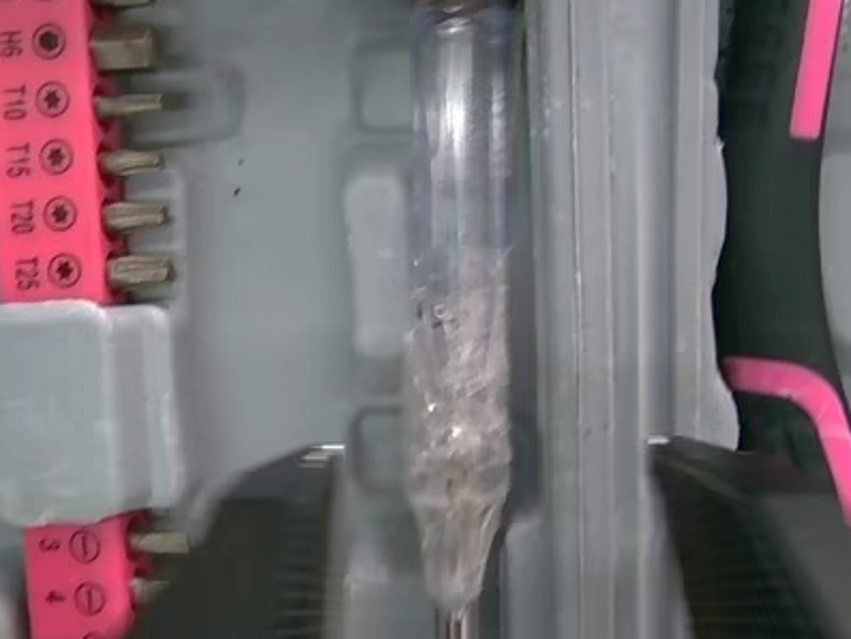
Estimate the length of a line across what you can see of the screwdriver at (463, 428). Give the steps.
Physical size: about 1.4 cm
Edges: (405, 428), (508, 429)
Size in pixels = sqrt((508 - 405)^2 + (429 - 428)^2) = 103 px
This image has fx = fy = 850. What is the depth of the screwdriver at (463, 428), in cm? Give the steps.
Depth = focal length * physical size / size in pixels = 850 * 1.4 / 103 = 11.6 cm
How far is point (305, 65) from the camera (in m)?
0.120
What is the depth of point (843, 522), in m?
0.071
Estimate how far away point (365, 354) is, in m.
0.120
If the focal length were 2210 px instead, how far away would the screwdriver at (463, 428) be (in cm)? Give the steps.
Depth = focal length * physical size / size in pixels = 2210 * 1.4 / 103 = 30.0 cm
